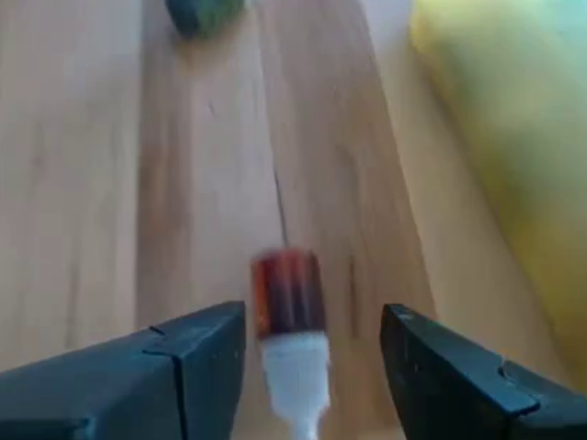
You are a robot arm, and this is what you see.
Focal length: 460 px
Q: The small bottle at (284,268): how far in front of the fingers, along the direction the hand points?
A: 0.016 m
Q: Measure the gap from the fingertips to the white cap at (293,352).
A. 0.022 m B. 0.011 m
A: B.
